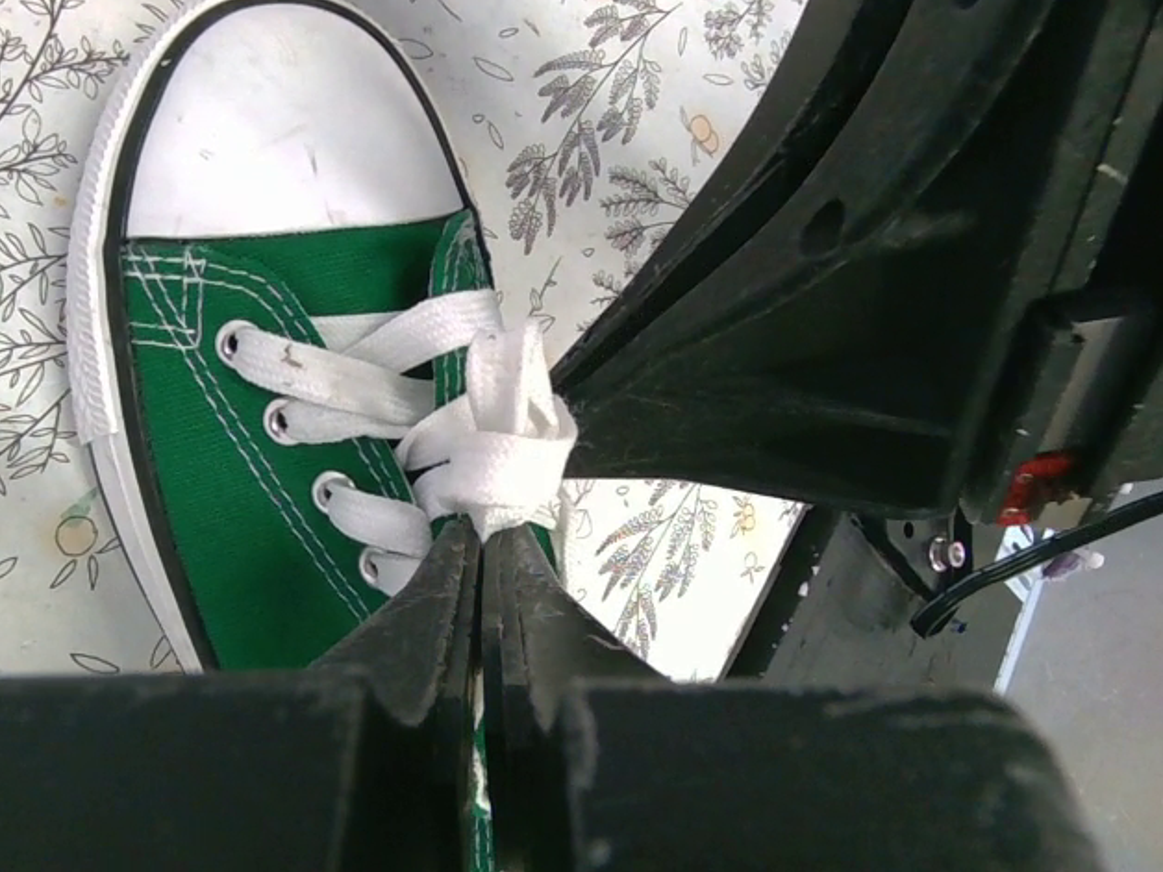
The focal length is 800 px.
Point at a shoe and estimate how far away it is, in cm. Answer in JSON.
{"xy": [289, 339], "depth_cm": 15.2}
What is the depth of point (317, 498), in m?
0.155
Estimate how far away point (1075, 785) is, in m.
0.363
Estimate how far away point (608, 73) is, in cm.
25.0
